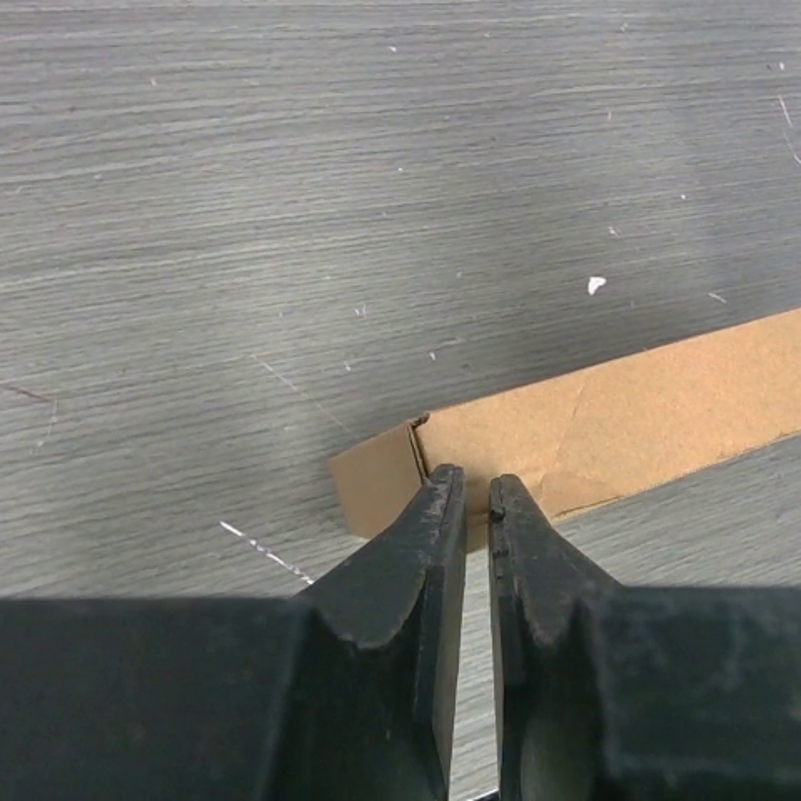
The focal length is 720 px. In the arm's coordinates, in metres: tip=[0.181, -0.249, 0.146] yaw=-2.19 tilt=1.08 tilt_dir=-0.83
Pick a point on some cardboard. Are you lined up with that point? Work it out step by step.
Cardboard: at (599, 433)
Going straight down, the gripper lands at: (350, 506)
Offset right in the picture ≈ 0.030 m
Offset up in the picture ≈ 0.013 m
Picture right, in the arm's axes = (cos(yaw), sin(yaw)) = (cos(-2.19), sin(-2.19)) = (-0.580, -0.814)
Picture up, in the arm's axes = (-sin(yaw), cos(yaw)) = (0.814, -0.580)
Move = offset right × picture right + offset up × picture up = 0.030 × (-0.580, -0.814) + 0.013 × (0.814, -0.580) = (-0.007, -0.032) m
New position = tip + move = (0.181, -0.249) + (-0.007, -0.032) = (0.174, -0.281) m
Distance to move = √((-0.007)² + (-0.032)²) = 0.033 m
Lined up (within 0.02 m)? 0.033 ≥ 0.02, so no
